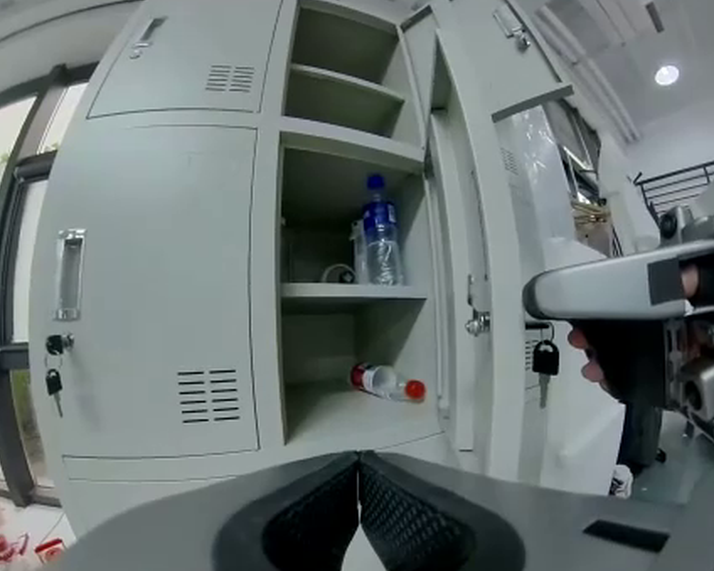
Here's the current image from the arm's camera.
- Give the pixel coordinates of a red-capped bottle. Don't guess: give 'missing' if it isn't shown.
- (388, 384)
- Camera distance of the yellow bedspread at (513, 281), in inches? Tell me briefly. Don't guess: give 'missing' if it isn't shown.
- missing
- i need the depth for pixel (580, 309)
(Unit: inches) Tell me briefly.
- Somewhere near 4.0 in.
